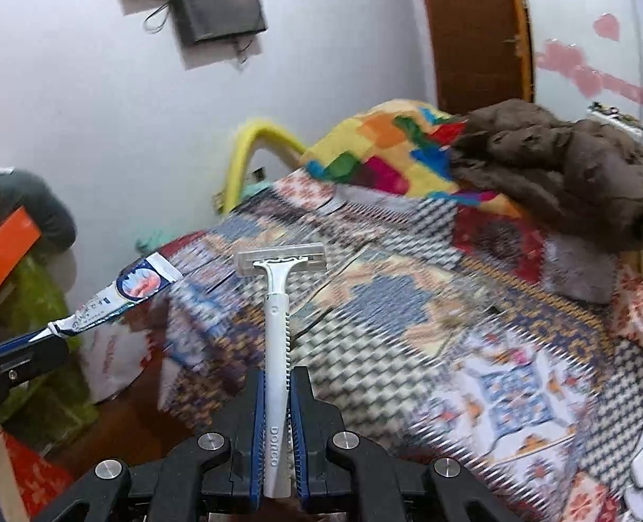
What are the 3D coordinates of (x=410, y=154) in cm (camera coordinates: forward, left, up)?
(83.1, -24.5, 28.8)

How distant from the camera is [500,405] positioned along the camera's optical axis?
0.32 m

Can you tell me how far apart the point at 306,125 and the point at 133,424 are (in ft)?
5.28

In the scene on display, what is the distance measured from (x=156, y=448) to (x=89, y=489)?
95.7cm

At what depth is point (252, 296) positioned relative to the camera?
21.02 inches

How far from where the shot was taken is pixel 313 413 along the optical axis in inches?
3.41

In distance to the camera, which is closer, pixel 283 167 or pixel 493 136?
pixel 493 136

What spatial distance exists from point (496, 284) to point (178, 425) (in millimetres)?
896

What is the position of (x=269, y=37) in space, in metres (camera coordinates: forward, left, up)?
(1.312, 0.201, 1.093)

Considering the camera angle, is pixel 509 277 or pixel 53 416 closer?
pixel 509 277

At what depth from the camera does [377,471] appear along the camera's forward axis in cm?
6.3

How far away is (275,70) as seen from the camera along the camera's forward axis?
1407 mm

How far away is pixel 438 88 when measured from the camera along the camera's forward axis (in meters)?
2.55

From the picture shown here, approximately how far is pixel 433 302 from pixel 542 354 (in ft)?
0.61

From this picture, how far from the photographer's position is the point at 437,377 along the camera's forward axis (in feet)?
1.21

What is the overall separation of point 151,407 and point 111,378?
0.18 m

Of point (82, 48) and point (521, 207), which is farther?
point (82, 48)

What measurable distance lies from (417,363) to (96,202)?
1174mm

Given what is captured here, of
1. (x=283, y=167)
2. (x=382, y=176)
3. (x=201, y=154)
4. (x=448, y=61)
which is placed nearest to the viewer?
(x=382, y=176)

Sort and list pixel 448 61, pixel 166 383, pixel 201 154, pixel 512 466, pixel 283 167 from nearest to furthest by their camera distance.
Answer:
1. pixel 512 466
2. pixel 166 383
3. pixel 201 154
4. pixel 283 167
5. pixel 448 61

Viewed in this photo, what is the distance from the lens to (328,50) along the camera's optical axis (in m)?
1.62

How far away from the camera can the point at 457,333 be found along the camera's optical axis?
0.42 meters

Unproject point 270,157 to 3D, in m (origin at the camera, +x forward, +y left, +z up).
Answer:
(1.582, 0.241, 0.522)
